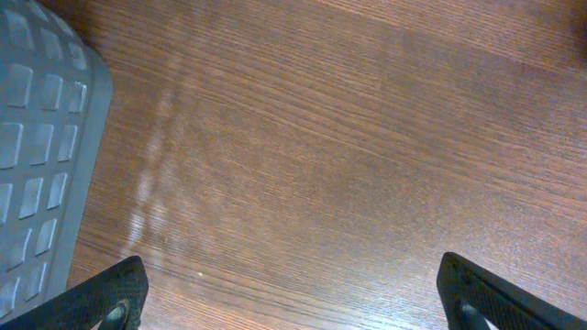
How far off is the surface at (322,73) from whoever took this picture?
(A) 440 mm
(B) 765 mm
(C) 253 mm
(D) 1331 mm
C
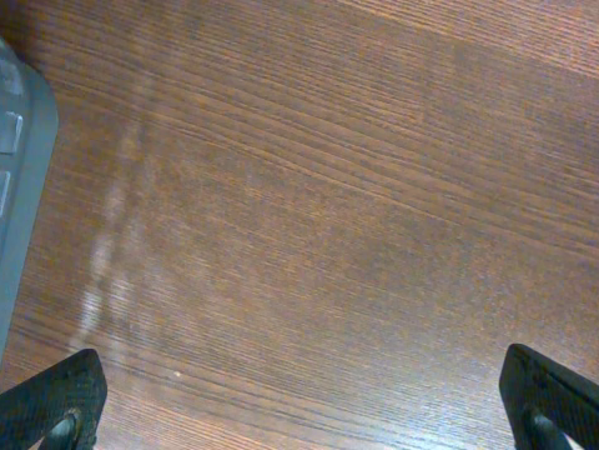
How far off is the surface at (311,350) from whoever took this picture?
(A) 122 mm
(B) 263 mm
B
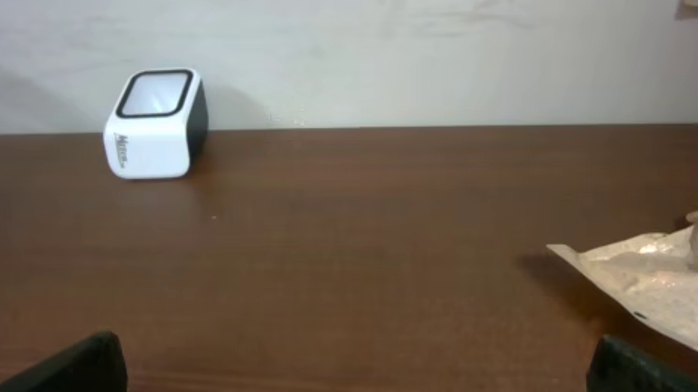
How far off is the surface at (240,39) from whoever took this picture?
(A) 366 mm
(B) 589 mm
B
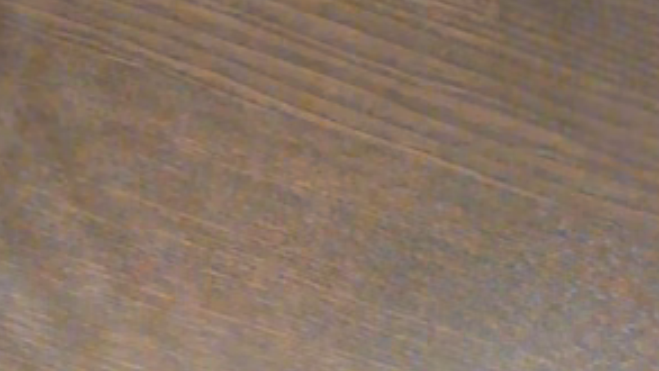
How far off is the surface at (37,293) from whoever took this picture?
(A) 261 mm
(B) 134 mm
A
